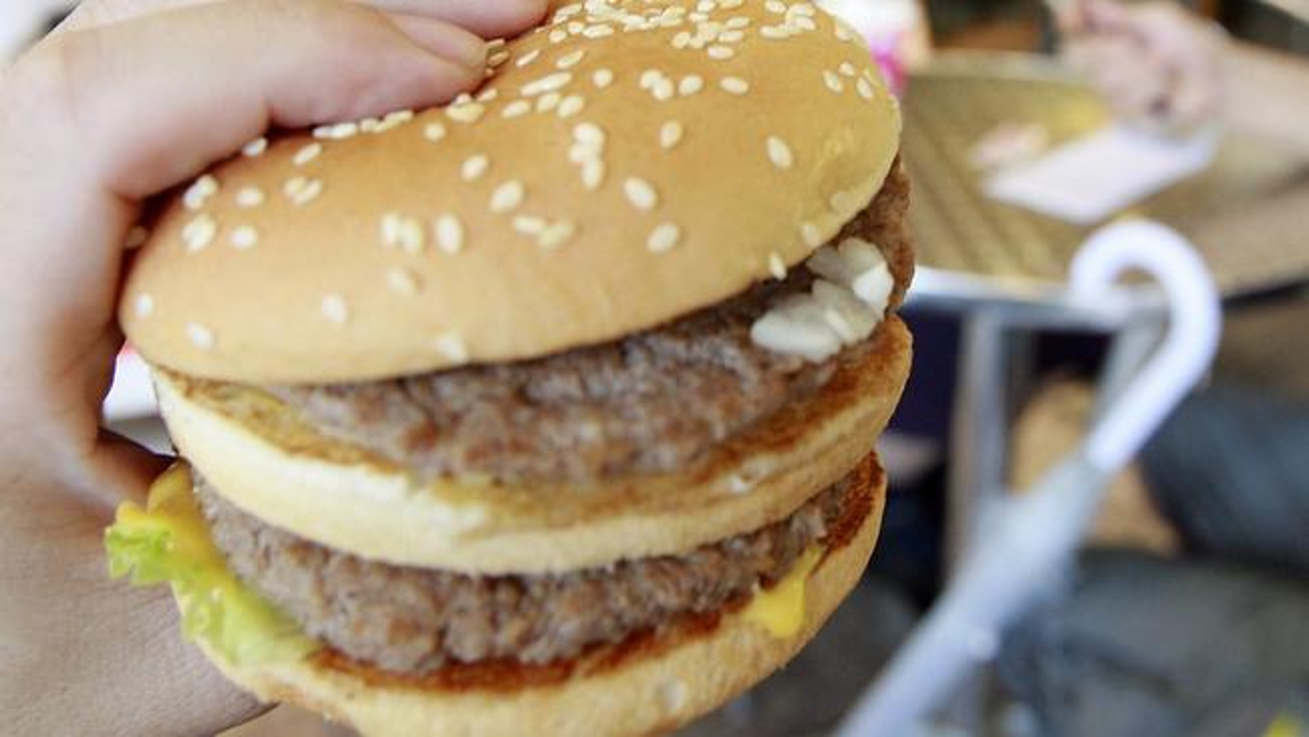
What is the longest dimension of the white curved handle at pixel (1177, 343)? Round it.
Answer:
That's around 14 cm.
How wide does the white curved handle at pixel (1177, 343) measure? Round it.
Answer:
I'd estimate 9 cm.
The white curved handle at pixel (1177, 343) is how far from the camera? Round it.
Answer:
Close to 107 cm.
